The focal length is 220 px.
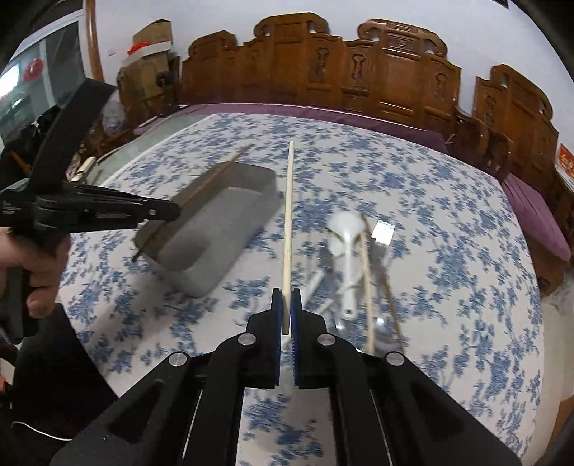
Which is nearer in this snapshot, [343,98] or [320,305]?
[320,305]

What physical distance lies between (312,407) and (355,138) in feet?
1.934

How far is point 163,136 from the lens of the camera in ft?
2.190

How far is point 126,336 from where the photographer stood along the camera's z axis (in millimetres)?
205

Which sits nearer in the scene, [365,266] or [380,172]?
[365,266]

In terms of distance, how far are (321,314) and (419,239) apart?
192 mm

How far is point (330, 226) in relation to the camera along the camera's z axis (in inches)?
11.65

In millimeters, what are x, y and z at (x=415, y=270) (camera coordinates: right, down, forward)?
(170, 38, 254)

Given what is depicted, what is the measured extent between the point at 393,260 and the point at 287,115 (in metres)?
1.036

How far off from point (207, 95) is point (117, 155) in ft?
3.888

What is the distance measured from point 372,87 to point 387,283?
1.208m

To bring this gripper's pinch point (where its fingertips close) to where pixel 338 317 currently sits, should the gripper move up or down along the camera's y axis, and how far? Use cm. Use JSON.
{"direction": "down", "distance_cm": 4.3}

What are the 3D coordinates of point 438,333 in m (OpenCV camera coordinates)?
(0.177, 0.106, 0.195)

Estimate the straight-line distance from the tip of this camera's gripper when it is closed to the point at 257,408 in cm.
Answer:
12.7

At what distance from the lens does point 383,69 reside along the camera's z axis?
0.852 meters

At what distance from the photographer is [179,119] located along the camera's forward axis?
2.666 feet

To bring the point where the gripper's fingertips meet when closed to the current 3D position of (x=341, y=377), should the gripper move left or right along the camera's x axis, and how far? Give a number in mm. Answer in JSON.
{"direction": "right", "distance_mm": 17}

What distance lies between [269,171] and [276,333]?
279mm

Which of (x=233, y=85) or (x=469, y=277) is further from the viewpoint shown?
(x=233, y=85)

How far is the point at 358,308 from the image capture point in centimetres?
22.8

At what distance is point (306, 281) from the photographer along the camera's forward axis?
10.09 inches

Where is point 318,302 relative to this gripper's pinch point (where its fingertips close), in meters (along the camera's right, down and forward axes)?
(0.035, 0.031, 0.108)

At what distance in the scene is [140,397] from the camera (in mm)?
44

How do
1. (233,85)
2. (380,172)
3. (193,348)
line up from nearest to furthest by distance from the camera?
(193,348)
(380,172)
(233,85)

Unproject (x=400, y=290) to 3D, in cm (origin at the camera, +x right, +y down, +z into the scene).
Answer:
(14.0, 5.9, 23.8)

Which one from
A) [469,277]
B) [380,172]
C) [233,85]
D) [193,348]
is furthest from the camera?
[233,85]

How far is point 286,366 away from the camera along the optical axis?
0.191 m
